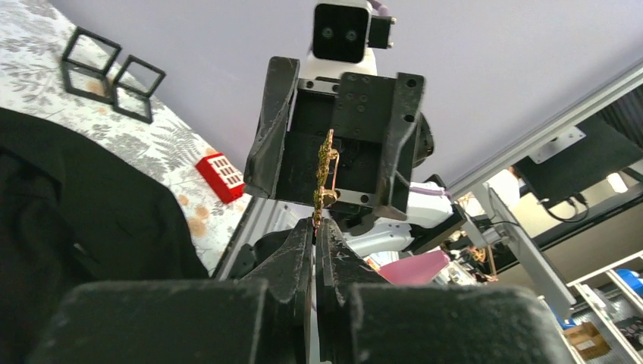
Along the camera's viewing axis, point 164,155 is 60.4 cm out.
The nearer to the camera, of the clothing at pixel 76,212 and point 97,343, is point 97,343.
Measured from the camera, point 40,100 is 47.6 cm away.
The depth of point 248,39 is 64.6 cm.
The range from the camera to point 584,46 is 61.6 cm.
